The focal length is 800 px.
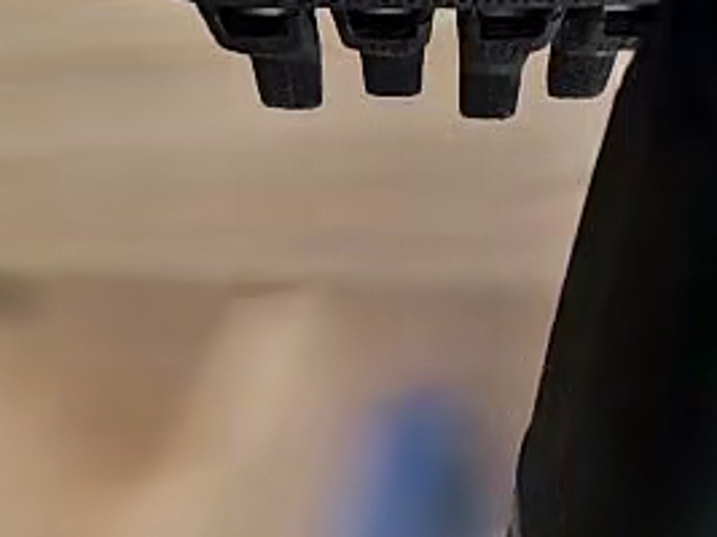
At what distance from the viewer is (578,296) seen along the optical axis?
6.3cm

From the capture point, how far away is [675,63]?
0.167ft

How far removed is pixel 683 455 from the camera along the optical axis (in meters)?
0.053

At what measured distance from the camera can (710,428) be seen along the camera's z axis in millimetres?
52

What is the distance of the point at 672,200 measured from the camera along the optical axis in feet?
0.168

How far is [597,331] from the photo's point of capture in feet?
0.193

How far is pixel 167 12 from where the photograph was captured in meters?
0.344

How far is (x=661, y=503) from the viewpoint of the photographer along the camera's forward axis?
0.055 metres
